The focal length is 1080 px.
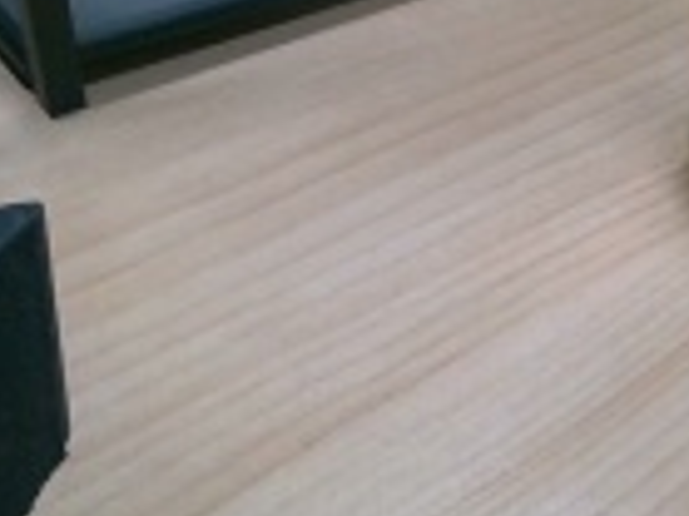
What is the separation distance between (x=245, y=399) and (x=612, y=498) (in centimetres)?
6.9

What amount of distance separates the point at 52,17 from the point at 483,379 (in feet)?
0.44

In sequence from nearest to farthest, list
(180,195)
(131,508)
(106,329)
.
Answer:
(131,508), (106,329), (180,195)

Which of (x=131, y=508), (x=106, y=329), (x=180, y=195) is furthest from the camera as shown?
(x=180, y=195)

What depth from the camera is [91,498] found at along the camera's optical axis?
189mm

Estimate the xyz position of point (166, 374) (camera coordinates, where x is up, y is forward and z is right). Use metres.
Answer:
(-0.022, 0.210, -0.033)

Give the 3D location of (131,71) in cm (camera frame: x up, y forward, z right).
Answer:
(5.0, 29.2, -5.6)

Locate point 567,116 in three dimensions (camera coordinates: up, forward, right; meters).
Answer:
(0.037, 0.278, 0.059)

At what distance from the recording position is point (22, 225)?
0.295 feet

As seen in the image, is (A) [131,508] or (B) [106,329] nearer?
(A) [131,508]

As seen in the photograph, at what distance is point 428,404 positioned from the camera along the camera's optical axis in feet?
0.67

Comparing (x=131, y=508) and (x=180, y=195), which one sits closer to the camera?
(x=131, y=508)

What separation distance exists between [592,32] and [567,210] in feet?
0.29

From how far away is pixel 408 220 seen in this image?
245 mm

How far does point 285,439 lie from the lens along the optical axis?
19.8cm

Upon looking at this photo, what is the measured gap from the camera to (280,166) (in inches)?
10.24

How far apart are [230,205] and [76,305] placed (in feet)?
0.14

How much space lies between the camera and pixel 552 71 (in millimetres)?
295

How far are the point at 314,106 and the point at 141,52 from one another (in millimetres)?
49

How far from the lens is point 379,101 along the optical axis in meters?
0.28

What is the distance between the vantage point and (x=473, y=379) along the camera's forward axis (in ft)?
0.69

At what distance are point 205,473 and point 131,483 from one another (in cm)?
1.2
